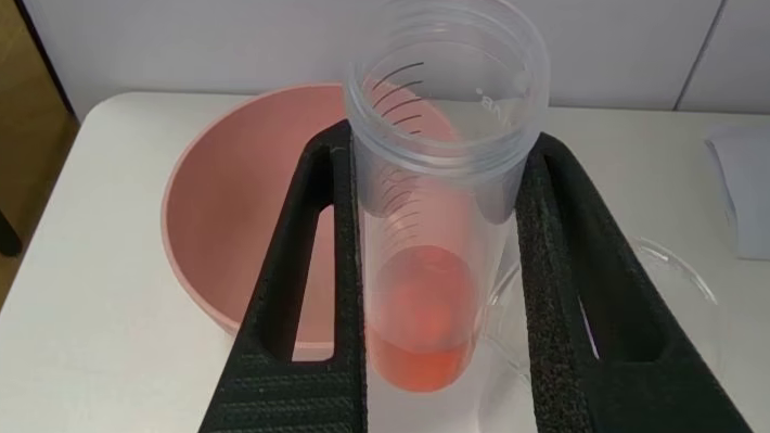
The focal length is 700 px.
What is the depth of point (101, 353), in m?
0.35
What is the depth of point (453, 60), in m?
0.12
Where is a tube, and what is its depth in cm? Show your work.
Pixel: (435, 217)
Edge pixels: (355, 167), (513, 210)
Size in the image = √((513 − 355)² + (210 − 167)²) = 164 px
True size ≈ 2.8 cm
Distance from the camera = focal length × true size ÷ size in the image = 700 × 2.8 ÷ 164 = 12.0 cm
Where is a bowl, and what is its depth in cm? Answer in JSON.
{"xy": [228, 217], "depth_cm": 36.4}
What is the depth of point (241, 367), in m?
0.08
